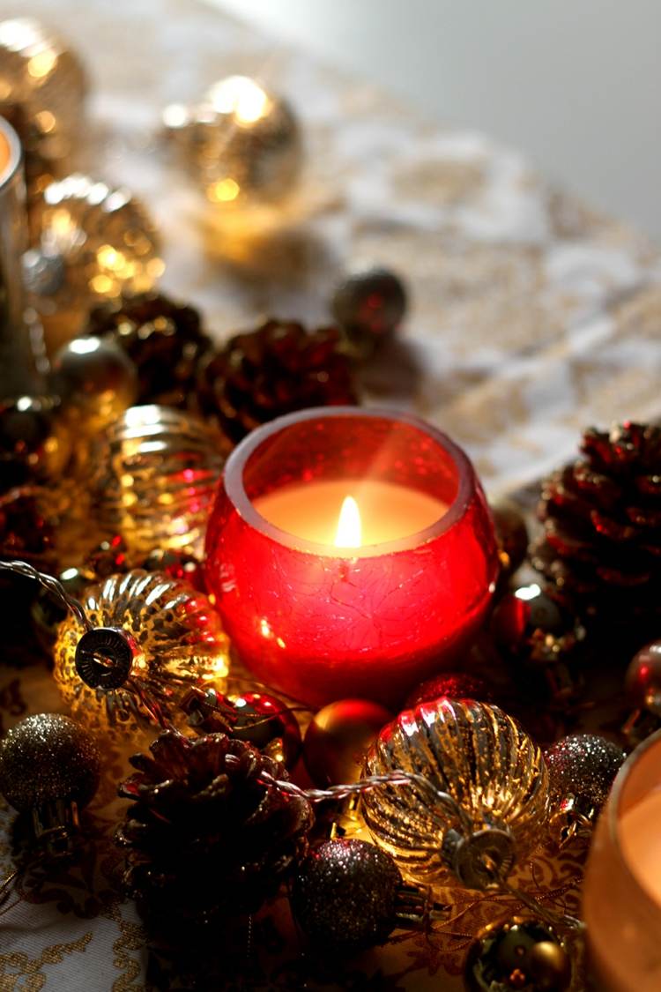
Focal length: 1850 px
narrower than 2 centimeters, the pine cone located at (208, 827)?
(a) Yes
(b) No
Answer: b
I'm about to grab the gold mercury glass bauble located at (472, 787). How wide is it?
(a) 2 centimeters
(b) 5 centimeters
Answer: b
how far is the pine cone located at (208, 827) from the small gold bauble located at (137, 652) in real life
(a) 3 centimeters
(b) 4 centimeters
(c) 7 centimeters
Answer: c
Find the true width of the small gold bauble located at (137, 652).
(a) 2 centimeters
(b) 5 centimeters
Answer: b
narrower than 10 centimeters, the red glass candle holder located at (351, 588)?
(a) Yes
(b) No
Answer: a
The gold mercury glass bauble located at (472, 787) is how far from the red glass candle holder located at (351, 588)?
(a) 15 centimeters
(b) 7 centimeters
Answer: b
